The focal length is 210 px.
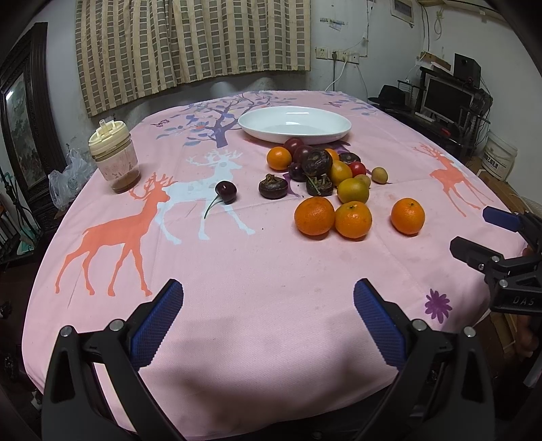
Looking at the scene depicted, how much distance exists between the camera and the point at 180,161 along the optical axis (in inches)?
14.20

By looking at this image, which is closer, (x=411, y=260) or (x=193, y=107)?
(x=411, y=260)

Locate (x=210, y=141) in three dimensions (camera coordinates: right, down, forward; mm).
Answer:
(-128, -181, 423)

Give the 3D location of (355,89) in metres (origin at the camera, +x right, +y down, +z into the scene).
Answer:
(0.624, -0.960, 1.168)

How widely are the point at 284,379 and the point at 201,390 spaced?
0.062 meters

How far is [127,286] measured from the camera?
7.07 inches

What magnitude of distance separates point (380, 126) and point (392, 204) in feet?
1.171

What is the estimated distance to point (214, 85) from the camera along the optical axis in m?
1.021

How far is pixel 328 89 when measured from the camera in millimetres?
1162

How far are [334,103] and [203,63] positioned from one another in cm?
73.3

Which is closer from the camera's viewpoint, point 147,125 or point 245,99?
point 147,125

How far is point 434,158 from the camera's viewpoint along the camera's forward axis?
0.351 m

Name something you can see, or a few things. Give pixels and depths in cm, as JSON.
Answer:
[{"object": "dark cherry", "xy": [226, 192], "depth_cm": 25.6}, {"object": "brown corm", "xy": [273, 187], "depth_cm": 25.9}, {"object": "lidded jar", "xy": [113, 159], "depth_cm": 26.5}]

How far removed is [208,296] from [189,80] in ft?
3.639

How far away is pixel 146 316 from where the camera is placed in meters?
0.071

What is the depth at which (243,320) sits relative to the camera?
0.157 m

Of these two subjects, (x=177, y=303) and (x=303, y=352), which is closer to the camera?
(x=177, y=303)

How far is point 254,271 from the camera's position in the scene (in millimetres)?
192
